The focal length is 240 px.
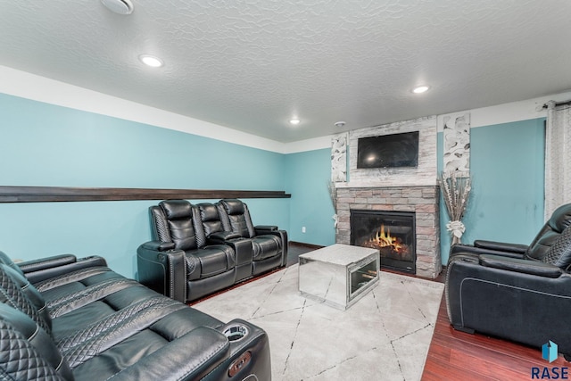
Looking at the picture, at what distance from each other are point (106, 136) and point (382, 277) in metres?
3.90

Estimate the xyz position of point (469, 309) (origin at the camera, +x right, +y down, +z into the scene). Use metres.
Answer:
(1.50, 0.97, 1.92)

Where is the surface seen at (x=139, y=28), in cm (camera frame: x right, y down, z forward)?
(-102, -113, 165)

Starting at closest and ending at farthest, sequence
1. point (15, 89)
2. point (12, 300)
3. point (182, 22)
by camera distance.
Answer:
point (12, 300)
point (182, 22)
point (15, 89)

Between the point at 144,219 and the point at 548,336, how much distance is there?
3935mm

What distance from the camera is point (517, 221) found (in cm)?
301

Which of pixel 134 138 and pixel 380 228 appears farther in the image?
pixel 380 228

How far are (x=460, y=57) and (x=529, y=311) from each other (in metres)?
2.04

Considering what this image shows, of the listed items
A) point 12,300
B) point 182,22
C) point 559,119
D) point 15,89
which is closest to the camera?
point 12,300

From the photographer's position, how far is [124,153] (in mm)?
2910

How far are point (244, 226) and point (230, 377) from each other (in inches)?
118

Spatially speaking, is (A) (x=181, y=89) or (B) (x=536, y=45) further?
(A) (x=181, y=89)

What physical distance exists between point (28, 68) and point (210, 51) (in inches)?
69.9

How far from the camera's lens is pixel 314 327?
202 cm

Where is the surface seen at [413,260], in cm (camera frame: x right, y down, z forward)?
(187, 101, 343)

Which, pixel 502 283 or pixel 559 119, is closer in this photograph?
pixel 502 283

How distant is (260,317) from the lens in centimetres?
220

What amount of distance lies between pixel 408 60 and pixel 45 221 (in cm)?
372

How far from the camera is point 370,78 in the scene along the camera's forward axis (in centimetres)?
238

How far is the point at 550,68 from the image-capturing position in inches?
86.4

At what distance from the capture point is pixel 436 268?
332 cm

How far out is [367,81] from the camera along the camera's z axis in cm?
244

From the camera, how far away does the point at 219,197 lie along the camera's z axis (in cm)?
393
